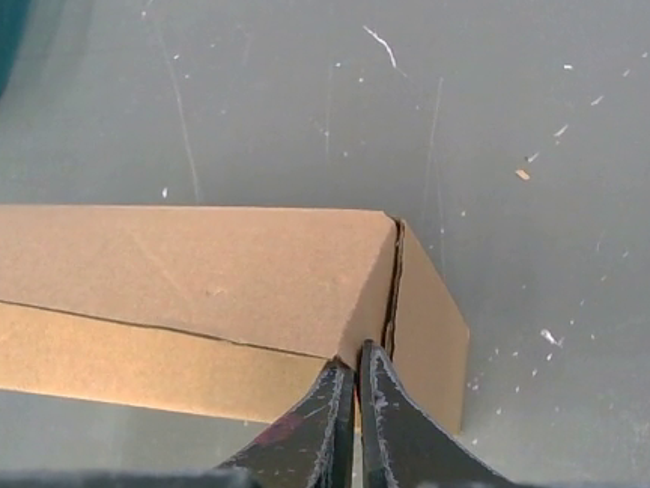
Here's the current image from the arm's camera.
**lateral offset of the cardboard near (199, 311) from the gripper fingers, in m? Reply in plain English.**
Best guess: 0.049 m left.

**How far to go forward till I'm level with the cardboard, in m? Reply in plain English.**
Roughly 0.026 m.

